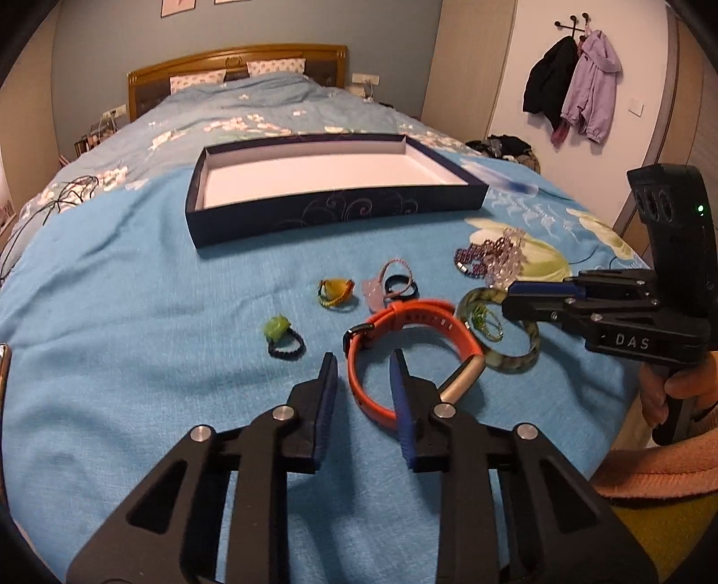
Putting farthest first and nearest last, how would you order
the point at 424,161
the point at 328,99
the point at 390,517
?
1. the point at 328,99
2. the point at 424,161
3. the point at 390,517

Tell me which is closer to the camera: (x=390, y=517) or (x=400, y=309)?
(x=390, y=517)

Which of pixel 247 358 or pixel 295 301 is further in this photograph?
pixel 295 301

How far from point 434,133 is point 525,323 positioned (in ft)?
3.43

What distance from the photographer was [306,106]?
1.06m

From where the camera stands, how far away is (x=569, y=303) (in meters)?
0.12

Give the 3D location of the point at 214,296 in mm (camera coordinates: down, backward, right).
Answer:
(4, -155, -92)

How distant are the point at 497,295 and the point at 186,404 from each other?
0.20 m

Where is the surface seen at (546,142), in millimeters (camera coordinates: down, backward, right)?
(-927, -1269, 1162)

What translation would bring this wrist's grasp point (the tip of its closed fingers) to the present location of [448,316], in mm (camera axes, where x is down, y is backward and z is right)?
(-21, -13, 46)

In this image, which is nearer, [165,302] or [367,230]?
[165,302]

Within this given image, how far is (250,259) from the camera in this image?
0.18m

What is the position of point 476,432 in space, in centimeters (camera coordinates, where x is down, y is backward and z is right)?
(3.9, -6.4, 3.2)

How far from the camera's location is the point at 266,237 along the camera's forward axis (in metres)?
0.20

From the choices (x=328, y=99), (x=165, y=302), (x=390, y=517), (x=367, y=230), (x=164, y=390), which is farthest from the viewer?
(x=328, y=99)

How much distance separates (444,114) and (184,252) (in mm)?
2566

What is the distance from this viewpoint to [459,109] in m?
1.87

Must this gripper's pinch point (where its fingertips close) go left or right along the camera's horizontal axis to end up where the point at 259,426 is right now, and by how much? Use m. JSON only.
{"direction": "left", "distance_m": 0.029}

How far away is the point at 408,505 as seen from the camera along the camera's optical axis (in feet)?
0.29

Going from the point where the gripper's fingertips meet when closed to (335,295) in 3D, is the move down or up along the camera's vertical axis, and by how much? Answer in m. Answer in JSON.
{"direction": "up", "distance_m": 0.031}

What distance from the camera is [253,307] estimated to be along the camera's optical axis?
0.505ft

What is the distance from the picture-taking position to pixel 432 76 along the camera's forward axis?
6.524 ft

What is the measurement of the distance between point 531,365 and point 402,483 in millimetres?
108

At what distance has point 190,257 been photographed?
6.92 inches

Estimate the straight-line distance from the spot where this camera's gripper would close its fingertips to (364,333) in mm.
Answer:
14

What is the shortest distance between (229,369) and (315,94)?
1.86m

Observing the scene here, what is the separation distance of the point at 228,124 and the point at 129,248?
64.0cm
